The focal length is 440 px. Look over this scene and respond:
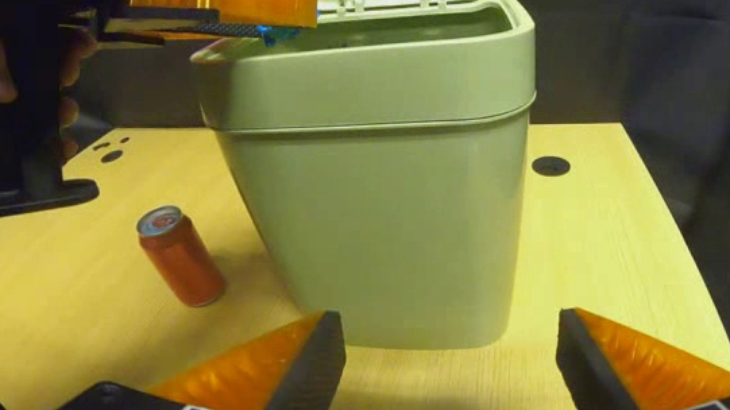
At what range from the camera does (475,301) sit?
312 millimetres

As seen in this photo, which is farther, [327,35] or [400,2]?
[327,35]

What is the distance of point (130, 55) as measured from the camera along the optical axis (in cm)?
71.8

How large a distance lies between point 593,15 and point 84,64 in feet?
3.21

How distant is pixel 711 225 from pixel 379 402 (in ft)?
2.26

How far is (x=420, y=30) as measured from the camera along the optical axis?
36.1cm

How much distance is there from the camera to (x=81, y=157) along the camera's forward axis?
2.834 feet

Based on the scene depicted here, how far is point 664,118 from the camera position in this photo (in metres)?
0.57

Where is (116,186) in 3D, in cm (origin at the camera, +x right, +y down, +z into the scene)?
(-47.0, -1.6, 71.9)

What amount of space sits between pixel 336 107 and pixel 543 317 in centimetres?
28.6

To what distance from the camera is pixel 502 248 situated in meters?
0.28

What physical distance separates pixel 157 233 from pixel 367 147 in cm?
27.1

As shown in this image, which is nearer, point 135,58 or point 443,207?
point 443,207

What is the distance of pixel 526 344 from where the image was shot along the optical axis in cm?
34.5

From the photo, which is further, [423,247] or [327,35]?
[327,35]

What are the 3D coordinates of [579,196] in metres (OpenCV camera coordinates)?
(0.264, -0.006, 0.493)

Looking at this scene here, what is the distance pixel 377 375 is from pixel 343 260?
0.440ft

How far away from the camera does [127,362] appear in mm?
385

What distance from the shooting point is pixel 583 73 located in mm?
554

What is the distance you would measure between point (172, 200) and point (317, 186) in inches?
19.18

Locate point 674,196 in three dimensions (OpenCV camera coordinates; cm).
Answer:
(57.2, 0.4, 66.6)

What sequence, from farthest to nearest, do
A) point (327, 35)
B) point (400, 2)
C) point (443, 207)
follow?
1. point (327, 35)
2. point (400, 2)
3. point (443, 207)

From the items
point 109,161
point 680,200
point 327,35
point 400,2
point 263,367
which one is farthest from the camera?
point 109,161
